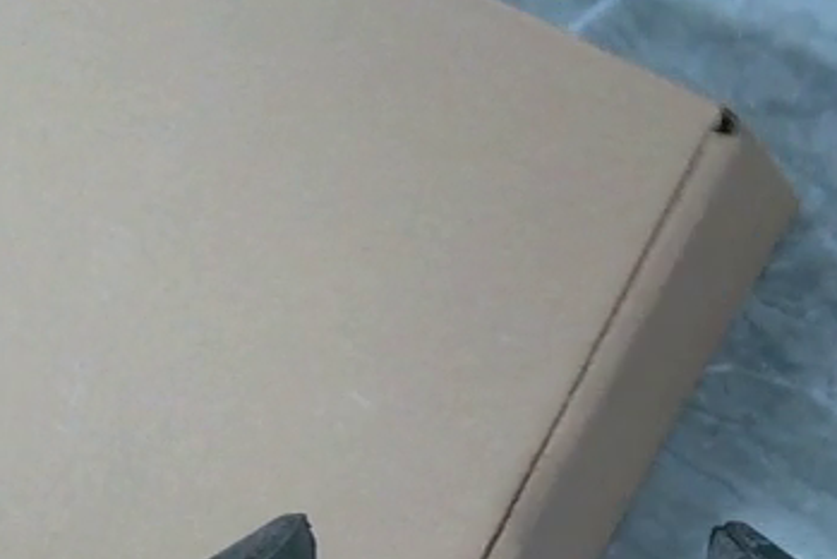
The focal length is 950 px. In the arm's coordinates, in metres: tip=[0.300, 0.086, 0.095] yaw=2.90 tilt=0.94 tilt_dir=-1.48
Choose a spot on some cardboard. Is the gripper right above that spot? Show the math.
Cardboard: at (185, 224)
Spot straight below the gripper: (679, 488)
Error right in the image ≈ -0.093 m
Error up in the image ≈ 0.059 m
Image right, in the arm's axes = (cos(yaw), sin(yaw)) = (cos(2.90), sin(2.90)) = (-0.971, 0.239)
Image up, in the arm's axes = (-sin(yaw), cos(yaw)) = (-0.239, -0.971)
Move = error right · image right + error up · image up = -0.093 · (-0.971, 0.239) + 0.059 · (-0.239, -0.971) = (0.076, -0.080) m
Target = tip + move = (0.300, 0.086) + (0.076, -0.080) = (0.376, 0.006) m
Length of the move = √(0.076² + (-0.080)²) = 0.110 m
Lined up (within 0.02 m)? 0.110 ≥ 0.02, so no
